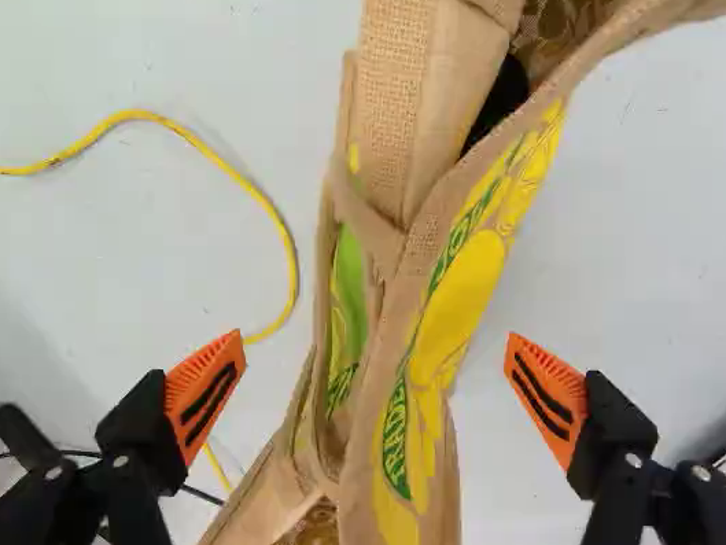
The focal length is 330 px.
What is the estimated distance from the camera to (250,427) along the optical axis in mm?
623

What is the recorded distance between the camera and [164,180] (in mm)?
446

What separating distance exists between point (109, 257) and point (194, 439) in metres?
0.511

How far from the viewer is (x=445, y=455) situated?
0.324 metres

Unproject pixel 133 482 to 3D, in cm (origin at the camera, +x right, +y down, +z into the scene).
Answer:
(-6.9, 6.4, 10.0)

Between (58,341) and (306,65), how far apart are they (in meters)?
0.679

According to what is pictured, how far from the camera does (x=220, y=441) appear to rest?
0.660 meters

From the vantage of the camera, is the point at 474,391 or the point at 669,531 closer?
the point at 669,531

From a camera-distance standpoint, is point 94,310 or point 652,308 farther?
point 94,310

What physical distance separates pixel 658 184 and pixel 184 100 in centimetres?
54.4

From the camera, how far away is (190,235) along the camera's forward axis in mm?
476

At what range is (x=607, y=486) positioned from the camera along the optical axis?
9.4cm

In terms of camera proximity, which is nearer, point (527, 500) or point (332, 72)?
point (332, 72)

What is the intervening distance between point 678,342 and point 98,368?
951 mm

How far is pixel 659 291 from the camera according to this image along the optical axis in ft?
1.267

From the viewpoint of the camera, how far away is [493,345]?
461 millimetres

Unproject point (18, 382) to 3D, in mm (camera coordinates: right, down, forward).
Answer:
(-743, 237, 714)
